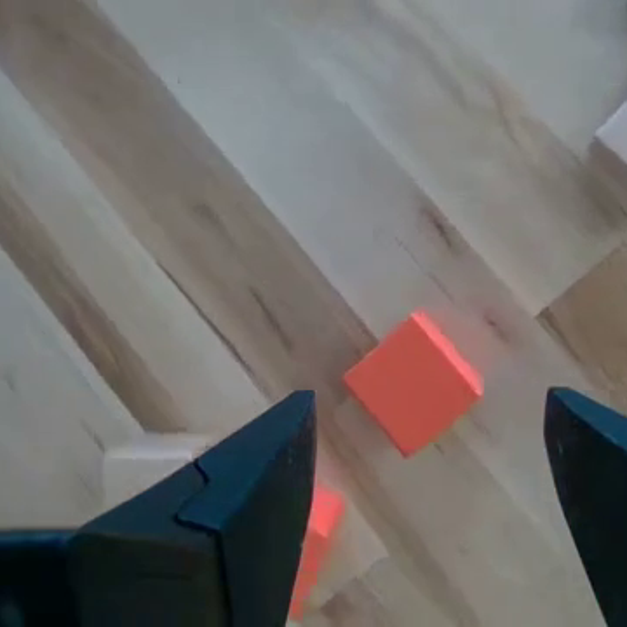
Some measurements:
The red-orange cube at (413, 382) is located 0.053 m from the end effector's fingertips.
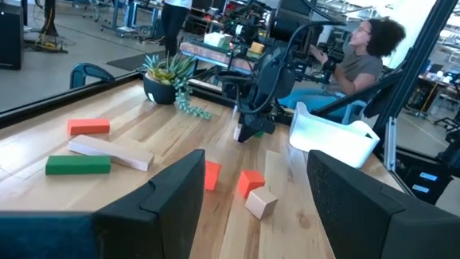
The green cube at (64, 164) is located 0.329 m from the end effector's fingertips.
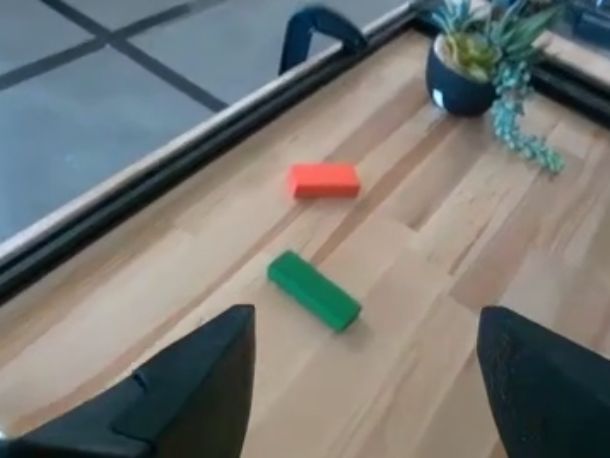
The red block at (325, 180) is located 0.394 m from the end effector's fingertips.
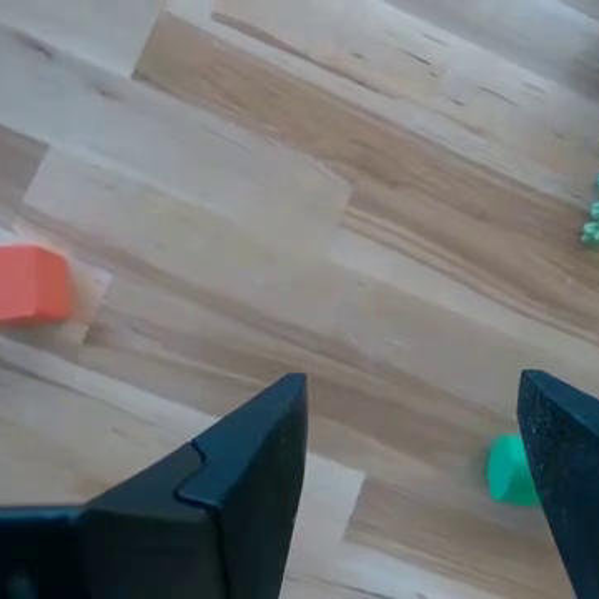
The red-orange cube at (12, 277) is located 0.188 m from the end effector's fingertips.
